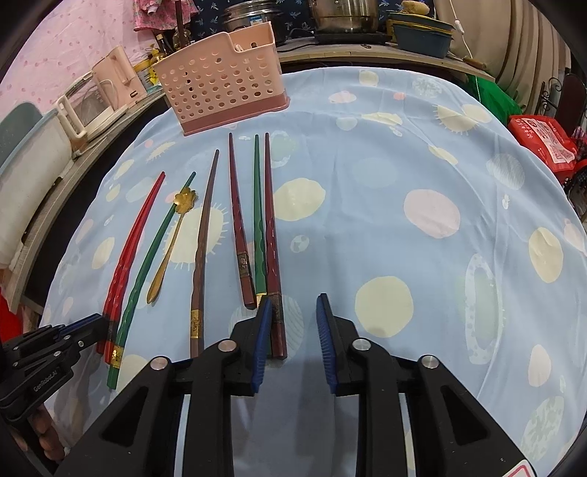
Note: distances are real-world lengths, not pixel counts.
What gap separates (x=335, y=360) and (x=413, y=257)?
92mm

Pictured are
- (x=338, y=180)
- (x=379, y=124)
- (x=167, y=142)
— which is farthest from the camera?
(x=167, y=142)

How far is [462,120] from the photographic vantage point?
0.18 meters

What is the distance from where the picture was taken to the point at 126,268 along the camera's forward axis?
177 millimetres

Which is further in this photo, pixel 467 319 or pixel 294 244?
pixel 294 244

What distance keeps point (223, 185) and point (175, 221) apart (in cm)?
5.9

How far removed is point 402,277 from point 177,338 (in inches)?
5.97

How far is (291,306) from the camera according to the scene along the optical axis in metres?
0.13

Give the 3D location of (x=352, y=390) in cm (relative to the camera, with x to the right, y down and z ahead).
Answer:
(1.9, 4.8, 6.4)

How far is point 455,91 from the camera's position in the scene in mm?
238

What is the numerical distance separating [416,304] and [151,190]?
0.30 metres

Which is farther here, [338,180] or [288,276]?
[338,180]

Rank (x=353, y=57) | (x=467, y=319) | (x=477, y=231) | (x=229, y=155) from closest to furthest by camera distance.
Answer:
(x=467, y=319) → (x=477, y=231) → (x=229, y=155) → (x=353, y=57)

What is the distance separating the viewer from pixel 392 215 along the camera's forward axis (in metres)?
0.15

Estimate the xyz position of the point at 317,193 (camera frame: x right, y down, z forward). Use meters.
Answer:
(0.018, -0.043, 0.179)

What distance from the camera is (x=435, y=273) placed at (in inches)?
4.79

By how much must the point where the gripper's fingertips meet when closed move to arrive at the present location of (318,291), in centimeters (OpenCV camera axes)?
(1.3, -1.0, 0.5)

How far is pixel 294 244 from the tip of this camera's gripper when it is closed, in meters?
0.05

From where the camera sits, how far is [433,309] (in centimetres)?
11.1

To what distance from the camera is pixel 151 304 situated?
15.1 cm

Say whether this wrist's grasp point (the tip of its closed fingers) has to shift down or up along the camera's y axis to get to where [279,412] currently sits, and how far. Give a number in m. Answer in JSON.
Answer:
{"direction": "down", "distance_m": 0.052}

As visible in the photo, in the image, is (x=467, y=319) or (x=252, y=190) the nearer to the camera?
(x=467, y=319)

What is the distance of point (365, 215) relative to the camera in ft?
0.51

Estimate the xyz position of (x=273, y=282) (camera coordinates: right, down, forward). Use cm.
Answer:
(-1.3, 2.2, 14.0)

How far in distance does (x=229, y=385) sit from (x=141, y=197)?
0.28 meters

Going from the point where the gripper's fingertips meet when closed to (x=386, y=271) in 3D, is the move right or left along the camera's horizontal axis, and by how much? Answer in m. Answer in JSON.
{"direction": "right", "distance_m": 0.055}

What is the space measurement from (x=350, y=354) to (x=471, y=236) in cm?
12.7
